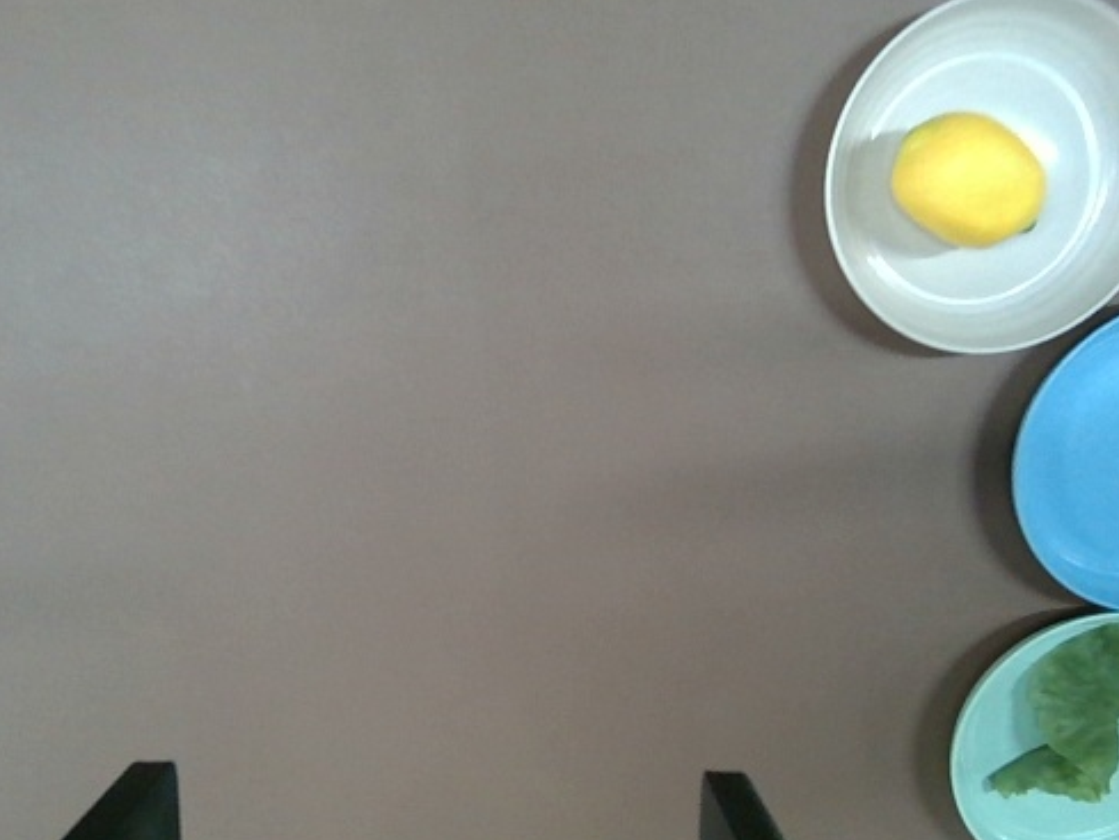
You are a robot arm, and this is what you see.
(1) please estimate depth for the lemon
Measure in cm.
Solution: 45.9 centimeters
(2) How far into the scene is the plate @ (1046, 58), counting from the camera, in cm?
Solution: 49.4 centimeters
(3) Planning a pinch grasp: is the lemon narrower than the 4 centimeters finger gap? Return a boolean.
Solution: False
